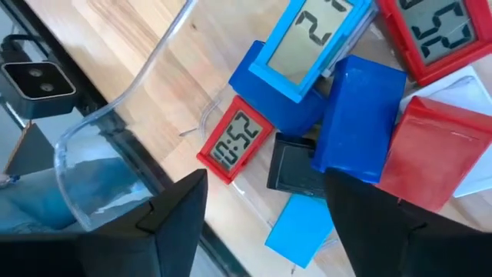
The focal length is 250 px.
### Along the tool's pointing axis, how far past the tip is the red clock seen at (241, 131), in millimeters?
Approx. 75 mm.

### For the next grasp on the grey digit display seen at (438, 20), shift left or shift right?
Right.

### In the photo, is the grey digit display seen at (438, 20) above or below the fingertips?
Above.

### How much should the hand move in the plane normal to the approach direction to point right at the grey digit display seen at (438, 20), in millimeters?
Right by 79 mm / up by 66 mm.

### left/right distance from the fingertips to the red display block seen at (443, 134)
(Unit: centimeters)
Right by 8.2 cm.

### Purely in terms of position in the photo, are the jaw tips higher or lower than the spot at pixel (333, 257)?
Higher.

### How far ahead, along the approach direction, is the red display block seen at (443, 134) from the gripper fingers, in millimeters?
Approx. 13 mm.

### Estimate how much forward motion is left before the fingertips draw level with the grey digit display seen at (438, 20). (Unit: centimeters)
Approx. 3.0 cm.

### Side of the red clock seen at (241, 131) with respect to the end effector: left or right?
Left.

